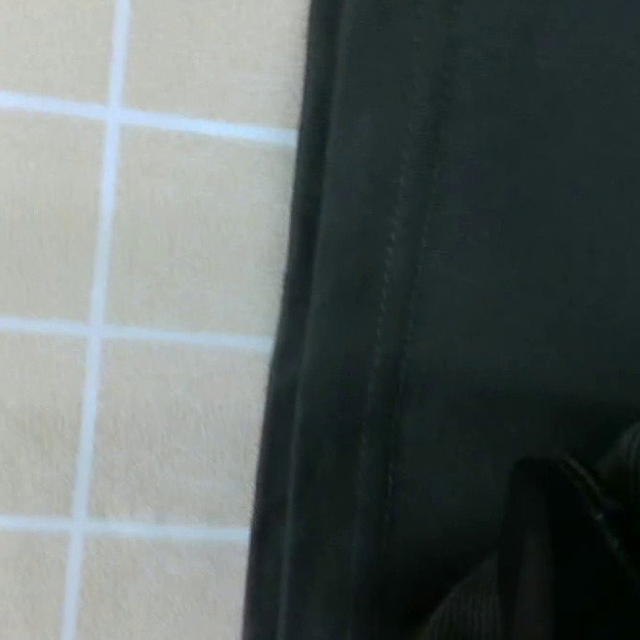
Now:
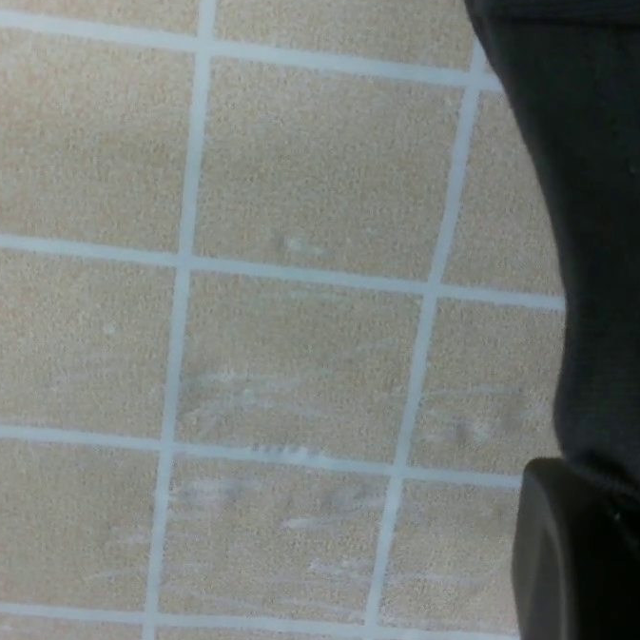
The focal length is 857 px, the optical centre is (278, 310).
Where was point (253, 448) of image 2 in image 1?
out of view
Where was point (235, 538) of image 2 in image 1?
out of view
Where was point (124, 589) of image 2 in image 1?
out of view
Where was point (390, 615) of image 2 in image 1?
out of view
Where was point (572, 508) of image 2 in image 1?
on the gripper
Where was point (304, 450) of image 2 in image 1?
out of view
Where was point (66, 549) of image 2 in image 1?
out of view
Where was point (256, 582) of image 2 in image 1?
out of view
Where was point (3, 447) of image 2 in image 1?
out of view
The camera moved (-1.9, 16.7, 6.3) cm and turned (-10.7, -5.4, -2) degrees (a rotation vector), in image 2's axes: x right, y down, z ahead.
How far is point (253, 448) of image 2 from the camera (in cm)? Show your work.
In image 1: out of view, so can't triangulate
Depth ≈ 17.8 cm
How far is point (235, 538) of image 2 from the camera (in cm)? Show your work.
In image 1: out of view, so can't triangulate
Depth ≈ 18.5 cm
